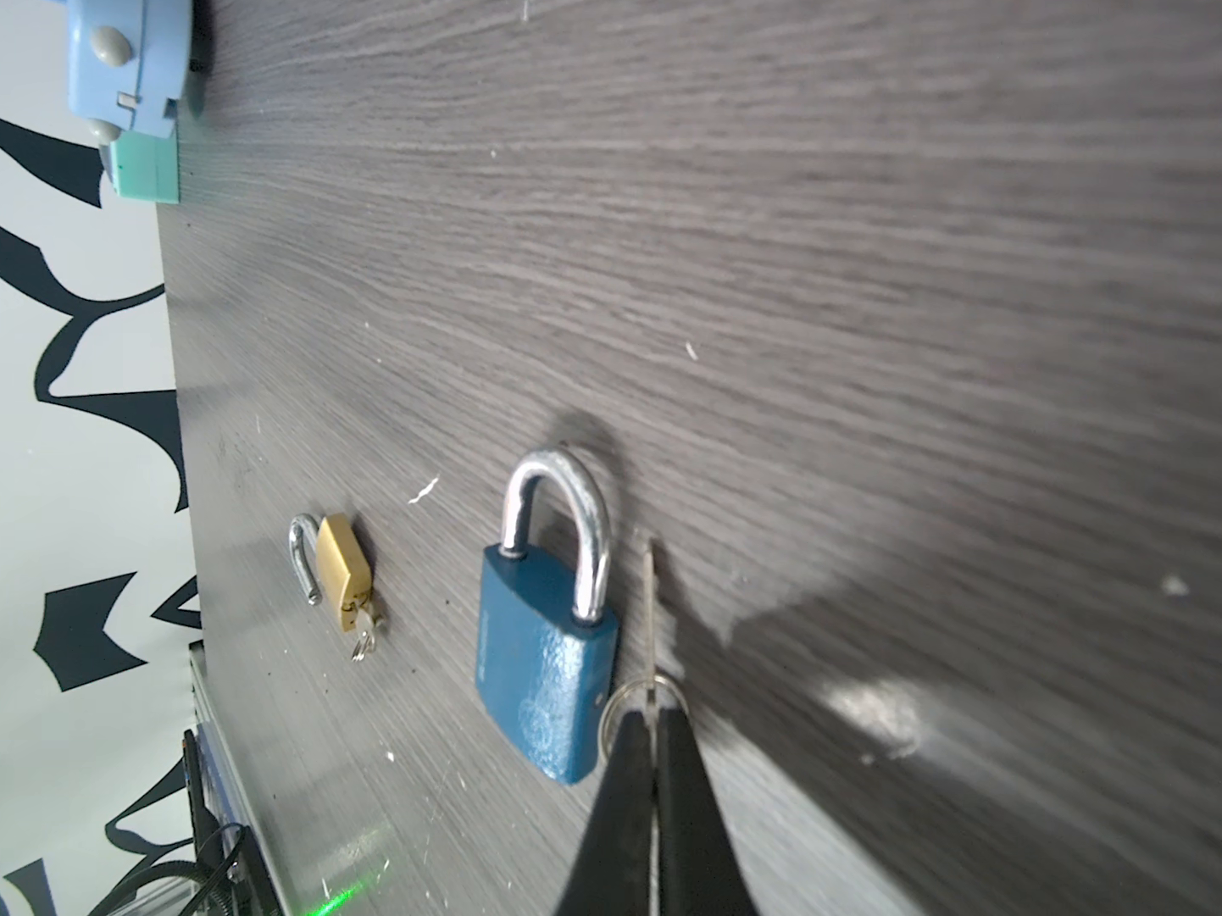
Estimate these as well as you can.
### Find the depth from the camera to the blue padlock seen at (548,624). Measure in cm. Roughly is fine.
11 centimeters or so.

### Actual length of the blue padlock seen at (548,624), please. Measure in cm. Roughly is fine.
Roughly 6 centimeters.

